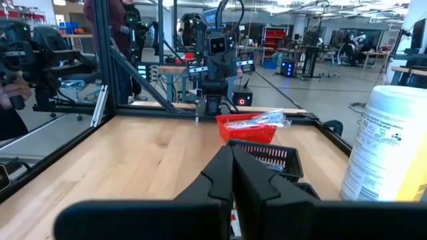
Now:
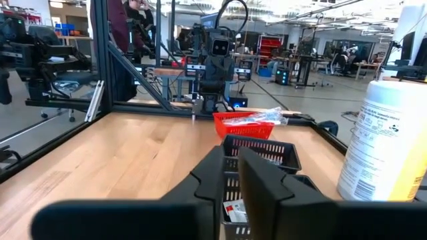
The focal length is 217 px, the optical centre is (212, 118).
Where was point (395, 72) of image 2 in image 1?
[404, 61]
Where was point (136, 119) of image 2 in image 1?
[140, 122]
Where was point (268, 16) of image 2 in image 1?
[272, 6]
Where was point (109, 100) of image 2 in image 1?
[114, 103]
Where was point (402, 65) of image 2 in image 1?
[412, 54]
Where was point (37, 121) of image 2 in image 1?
[46, 120]
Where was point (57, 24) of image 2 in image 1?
[61, 22]
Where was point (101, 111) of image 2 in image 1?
[106, 115]
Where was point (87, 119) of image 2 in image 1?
[92, 124]
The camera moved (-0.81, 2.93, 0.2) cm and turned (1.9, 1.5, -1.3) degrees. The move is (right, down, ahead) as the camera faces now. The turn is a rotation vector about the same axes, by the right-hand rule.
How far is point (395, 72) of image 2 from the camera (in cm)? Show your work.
In image 1: (404, 61)
Lens distortion: small
With the camera's turn undone = (404, 61) rotated by (-1.9, -1.5, 1.3) degrees = (394, 74)
Shift in y = 74 - 72 = 2 px, too small to triangulate
Depth by eye ≈ 347.2 cm
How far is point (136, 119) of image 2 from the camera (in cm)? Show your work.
In image 1: (140, 122)
Lens distortion: small
With the camera's turn undone = (140, 122) rotated by (-1.9, -1.5, 1.3) degrees = (133, 128)
Shift in y = 128 - 119 = 9 px, too small to triangulate
Depth by eye ≈ 70.3 cm
